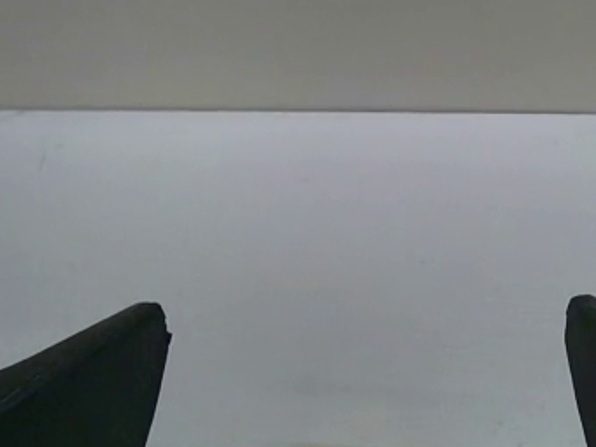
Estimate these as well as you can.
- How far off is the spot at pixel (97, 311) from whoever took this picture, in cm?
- 56.7 centimetres, roughly.
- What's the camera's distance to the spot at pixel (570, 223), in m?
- The spot at pixel (570, 223) sits about 0.530 metres away.
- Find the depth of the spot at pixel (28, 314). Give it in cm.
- Depth: 57.7 centimetres.
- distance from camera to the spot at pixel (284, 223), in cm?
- Around 58.2 centimetres.
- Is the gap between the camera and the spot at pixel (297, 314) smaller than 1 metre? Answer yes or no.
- yes
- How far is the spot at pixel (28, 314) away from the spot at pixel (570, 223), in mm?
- Roughly 436 millimetres.
